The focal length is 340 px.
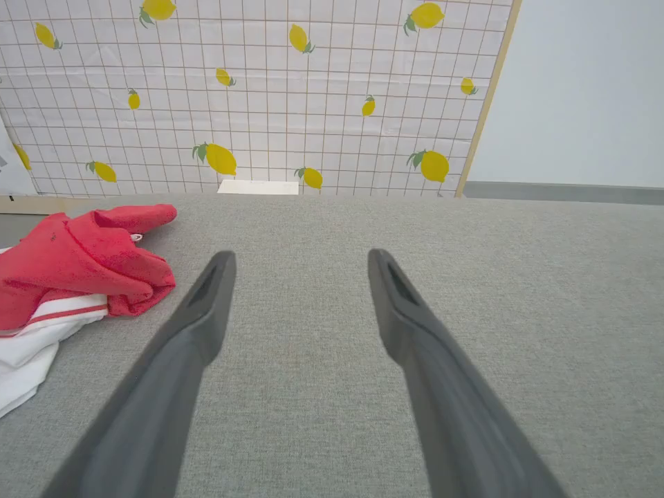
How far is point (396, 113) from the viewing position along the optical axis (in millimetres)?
857

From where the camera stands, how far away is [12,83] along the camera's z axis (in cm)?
70.3

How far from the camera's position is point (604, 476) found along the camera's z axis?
19.8 centimetres

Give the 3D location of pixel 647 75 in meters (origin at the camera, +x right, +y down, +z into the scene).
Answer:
(0.922, -0.507, 1.032)

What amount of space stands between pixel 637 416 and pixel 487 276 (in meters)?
0.134

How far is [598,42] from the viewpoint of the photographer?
3.165 ft

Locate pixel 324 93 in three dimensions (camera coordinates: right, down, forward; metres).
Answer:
(-0.017, -0.381, 0.807)

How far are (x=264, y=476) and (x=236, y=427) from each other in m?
0.030

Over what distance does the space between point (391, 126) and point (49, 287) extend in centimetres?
82.9

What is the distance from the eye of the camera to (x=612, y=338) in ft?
0.901

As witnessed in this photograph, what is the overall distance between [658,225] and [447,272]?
0.327 m

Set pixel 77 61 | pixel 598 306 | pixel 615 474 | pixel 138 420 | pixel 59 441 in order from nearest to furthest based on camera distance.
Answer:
pixel 138 420
pixel 59 441
pixel 615 474
pixel 598 306
pixel 77 61

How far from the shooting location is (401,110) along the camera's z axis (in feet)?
2.795

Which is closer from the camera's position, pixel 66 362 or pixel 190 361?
pixel 190 361

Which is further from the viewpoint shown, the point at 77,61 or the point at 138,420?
the point at 77,61

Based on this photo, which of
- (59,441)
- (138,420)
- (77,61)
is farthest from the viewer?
(77,61)

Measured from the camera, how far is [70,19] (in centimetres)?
64.6

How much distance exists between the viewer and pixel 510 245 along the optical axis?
369 mm

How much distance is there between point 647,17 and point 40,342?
1.450 m

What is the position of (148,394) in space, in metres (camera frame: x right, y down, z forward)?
(-0.034, 0.027, 0.059)

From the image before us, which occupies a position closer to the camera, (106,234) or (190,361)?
(190,361)

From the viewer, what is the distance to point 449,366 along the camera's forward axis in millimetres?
70

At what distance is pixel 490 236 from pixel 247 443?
0.314 m
